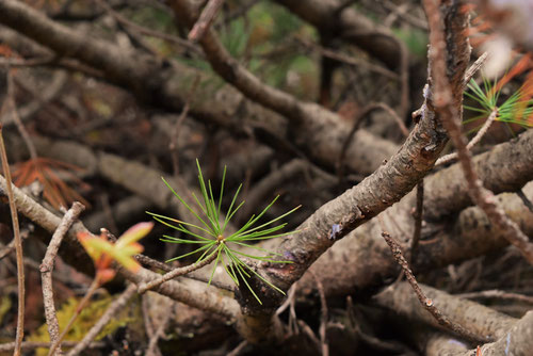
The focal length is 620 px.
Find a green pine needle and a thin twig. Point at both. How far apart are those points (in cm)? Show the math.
Green pine needle: at (217, 237), depth ≈ 29.3 cm
Thin twig: at (423, 297), depth ≈ 29.7 cm
Difference across the image ≈ 10.2 cm
Depth difference = 29.7 − 29.3 = 0.4 cm
Straight-line distance = √(difference across the image² + depth difference²) = √(10.2² + 0.4²) = 10.2 cm
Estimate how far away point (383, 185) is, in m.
0.303
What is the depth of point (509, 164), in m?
0.379
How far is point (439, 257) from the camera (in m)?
0.444
